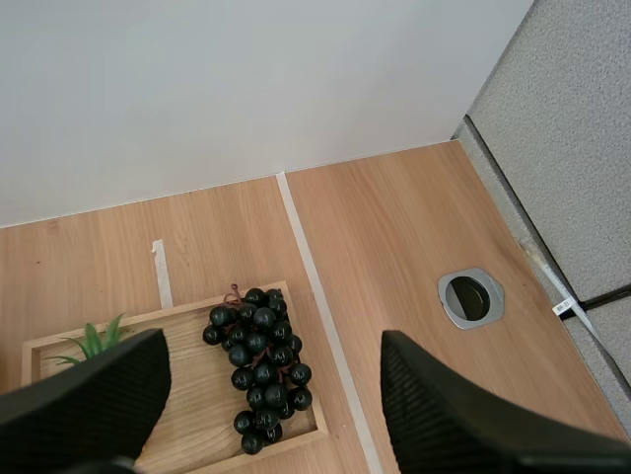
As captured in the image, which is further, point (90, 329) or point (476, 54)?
point (476, 54)

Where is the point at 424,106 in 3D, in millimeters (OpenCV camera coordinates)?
(132, -168, 474)

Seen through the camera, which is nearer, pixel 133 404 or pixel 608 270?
pixel 133 404

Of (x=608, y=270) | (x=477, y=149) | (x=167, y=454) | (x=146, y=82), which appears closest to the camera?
(x=146, y=82)

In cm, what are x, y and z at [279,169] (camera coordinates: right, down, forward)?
(-5.1, -9.5, 50.6)

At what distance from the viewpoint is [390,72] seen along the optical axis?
0.404m

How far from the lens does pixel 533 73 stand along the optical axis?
399 mm

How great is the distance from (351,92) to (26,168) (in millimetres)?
340

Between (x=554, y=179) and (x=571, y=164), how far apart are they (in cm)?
2.8

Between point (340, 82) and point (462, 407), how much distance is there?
38.2 cm

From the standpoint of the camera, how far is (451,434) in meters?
0.067

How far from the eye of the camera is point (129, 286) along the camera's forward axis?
42.7 centimetres

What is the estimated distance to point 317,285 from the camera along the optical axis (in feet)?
1.477

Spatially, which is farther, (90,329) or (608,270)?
(608,270)

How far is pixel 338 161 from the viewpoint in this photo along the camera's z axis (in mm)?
531

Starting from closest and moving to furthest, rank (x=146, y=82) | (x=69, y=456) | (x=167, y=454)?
(x=69, y=456) < (x=146, y=82) < (x=167, y=454)

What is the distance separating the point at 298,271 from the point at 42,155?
28.4 centimetres

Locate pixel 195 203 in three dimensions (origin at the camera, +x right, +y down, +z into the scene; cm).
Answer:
(-15.4, -4.7, 48.2)

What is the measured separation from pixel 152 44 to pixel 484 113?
396 mm

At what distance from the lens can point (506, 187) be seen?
0.500 metres

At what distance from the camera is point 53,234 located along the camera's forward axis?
445 mm

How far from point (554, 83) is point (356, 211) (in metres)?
0.254

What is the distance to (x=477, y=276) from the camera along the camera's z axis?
476 millimetres
